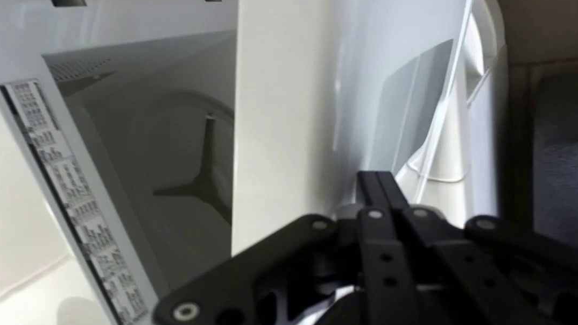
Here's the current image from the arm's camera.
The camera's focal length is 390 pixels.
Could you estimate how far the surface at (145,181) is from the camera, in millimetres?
Approx. 619 millimetres.
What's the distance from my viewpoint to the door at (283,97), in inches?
Approx. 5.9 inches.
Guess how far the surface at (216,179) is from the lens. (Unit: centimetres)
Approx. 54.2 centimetres.
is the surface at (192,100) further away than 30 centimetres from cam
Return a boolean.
True
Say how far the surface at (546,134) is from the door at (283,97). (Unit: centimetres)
Approx. 68.9 centimetres.
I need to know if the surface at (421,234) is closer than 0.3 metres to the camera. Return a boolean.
True
